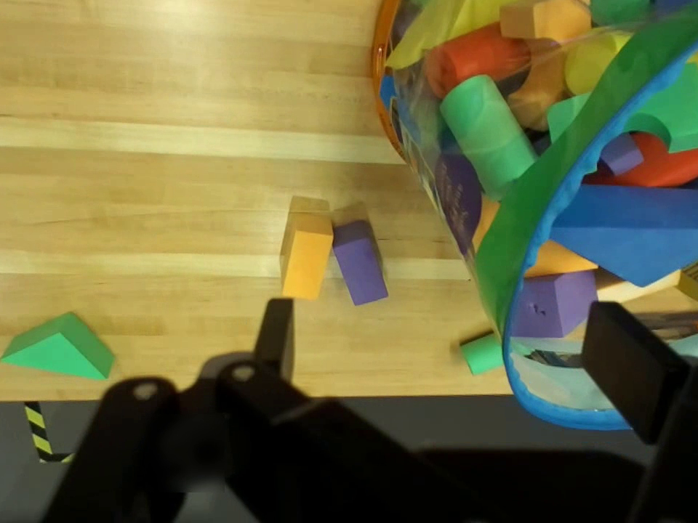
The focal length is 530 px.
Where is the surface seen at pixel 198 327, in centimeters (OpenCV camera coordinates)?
(-16.5, 7.2, 58.0)

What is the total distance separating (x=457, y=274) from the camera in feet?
1.932

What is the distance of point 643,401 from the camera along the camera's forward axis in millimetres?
131

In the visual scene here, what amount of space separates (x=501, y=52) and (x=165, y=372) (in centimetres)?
48.3

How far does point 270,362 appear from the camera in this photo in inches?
4.82

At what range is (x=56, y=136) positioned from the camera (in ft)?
1.524

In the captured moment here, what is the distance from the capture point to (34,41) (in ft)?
1.394

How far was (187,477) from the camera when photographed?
0.112m

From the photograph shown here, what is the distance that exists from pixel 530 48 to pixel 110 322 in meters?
0.473

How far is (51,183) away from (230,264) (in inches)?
7.02

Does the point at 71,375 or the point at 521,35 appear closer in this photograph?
the point at 521,35

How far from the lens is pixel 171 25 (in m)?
0.432

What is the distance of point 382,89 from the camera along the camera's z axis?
0.437 m

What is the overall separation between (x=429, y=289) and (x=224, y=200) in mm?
241

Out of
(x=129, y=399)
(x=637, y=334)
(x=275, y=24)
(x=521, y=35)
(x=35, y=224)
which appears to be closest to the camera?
(x=129, y=399)

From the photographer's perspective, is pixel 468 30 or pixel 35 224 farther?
pixel 35 224

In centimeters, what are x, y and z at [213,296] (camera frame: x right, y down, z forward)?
(-14.3, 3.6, 56.1)

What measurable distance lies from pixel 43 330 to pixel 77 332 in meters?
0.035

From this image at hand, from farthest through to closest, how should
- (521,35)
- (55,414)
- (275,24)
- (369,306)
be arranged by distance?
(55,414), (369,306), (275,24), (521,35)

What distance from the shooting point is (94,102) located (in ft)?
1.493

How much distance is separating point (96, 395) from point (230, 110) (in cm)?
37.3

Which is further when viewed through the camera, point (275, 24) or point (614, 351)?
point (275, 24)

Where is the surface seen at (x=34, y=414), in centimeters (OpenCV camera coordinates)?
(-122.9, 59.9, 207.3)
